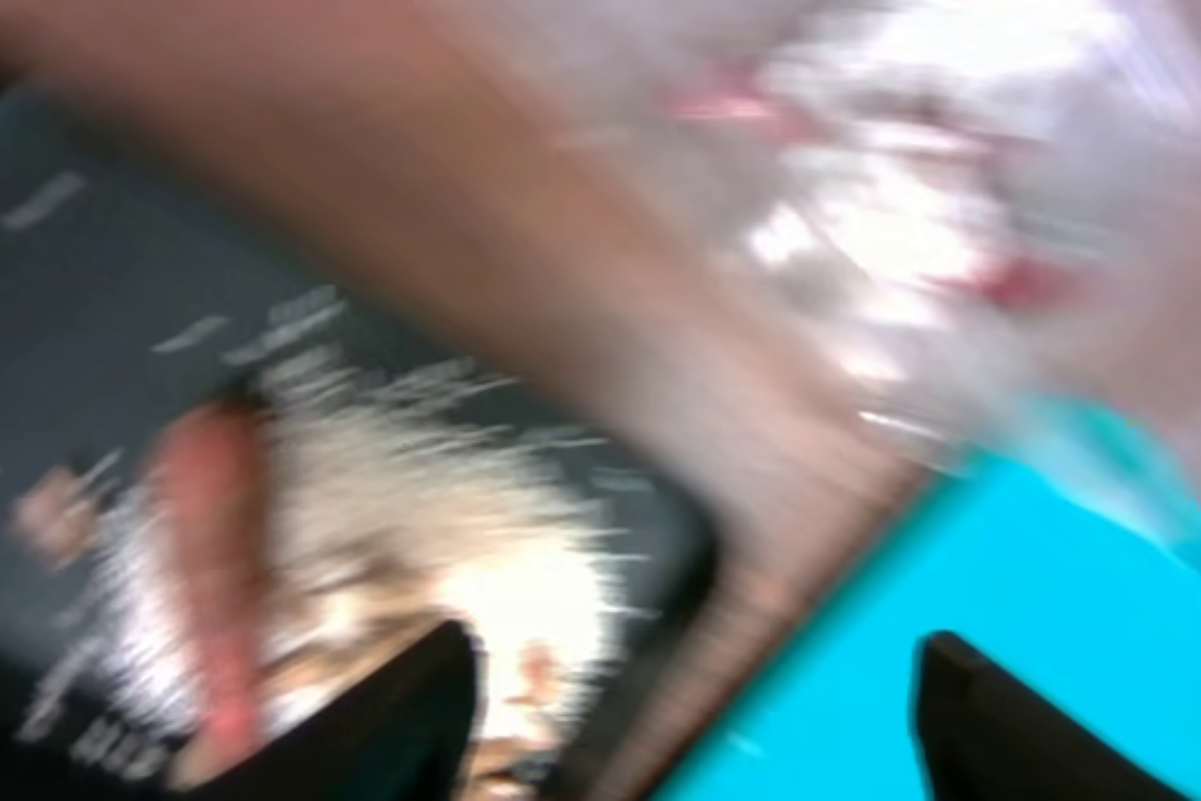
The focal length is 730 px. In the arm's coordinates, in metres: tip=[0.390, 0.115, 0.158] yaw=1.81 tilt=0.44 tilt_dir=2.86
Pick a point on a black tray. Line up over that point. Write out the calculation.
Black tray: pixel (123, 259)
Where the gripper would land: (595, 464)
Offset right in the picture ≈ -0.139 m
Offset up in the picture ≈ 0.066 m
Picture right, in the arm's axes = (cos(yaw), sin(yaw)) = (cos(1.81), sin(1.81)) = (-0.237, 0.972)
Picture up, in the arm's axes = (-sin(yaw), cos(yaw)) = (-0.972, -0.237)
Move = offset right × picture right + offset up × picture up = -0.139 × (-0.237, 0.972) + 0.066 × (-0.972, -0.237) = (-0.031, -0.151) m
Target = tip + move = (0.390, 0.115) + (-0.031, -0.151) = (0.359, -0.036) m
Distance to move = √((-0.031)² + (-0.151)²) = 0.154 m
Lined up to begin with (within 0.02 m)? 0.154 ≥ 0.02, so no
